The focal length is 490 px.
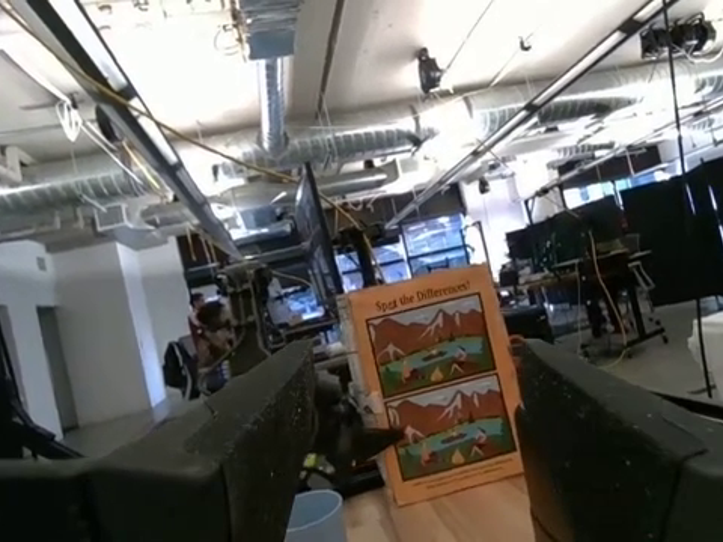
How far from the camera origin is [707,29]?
3997 mm

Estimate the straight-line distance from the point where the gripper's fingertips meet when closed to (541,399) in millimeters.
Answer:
27

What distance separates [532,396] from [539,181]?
5.66 m

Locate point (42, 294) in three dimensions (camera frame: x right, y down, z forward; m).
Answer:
(-3.359, 0.247, 5.220)

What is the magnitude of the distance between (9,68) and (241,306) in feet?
11.22

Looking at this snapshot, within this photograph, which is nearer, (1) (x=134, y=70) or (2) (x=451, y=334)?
(2) (x=451, y=334)

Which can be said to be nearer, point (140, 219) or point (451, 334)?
point (451, 334)

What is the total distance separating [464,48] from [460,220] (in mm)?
1998

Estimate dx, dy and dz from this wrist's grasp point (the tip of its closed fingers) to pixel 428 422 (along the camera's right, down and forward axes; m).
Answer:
(0.073, 0.175, 0.514)

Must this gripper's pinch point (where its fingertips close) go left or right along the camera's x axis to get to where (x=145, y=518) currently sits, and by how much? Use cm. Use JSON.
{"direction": "left", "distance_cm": 3.3}

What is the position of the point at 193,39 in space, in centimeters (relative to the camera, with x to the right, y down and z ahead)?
(-103.0, -142.2, 302.7)

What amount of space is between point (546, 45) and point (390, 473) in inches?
168.27

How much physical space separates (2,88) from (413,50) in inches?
112.04

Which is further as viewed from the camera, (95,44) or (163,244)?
(163,244)

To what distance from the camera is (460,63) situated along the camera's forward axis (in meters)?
4.05

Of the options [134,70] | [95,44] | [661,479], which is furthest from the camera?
[134,70]

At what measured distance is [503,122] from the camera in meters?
4.72

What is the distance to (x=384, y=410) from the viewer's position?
2.054ft

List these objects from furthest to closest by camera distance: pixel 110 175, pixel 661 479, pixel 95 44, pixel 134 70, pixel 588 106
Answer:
pixel 588 106, pixel 110 175, pixel 134 70, pixel 95 44, pixel 661 479

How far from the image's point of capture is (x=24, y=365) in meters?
4.96

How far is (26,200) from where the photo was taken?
4.23 meters

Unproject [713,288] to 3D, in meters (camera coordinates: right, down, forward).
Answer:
(3.511, 0.172, 4.729)

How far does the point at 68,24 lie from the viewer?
2088mm

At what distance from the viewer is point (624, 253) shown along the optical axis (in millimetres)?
4522

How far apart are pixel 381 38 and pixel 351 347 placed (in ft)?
11.04

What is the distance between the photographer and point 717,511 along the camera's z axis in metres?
0.05

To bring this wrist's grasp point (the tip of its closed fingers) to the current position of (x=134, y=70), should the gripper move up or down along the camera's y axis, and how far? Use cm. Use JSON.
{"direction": "up", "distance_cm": 132.2}
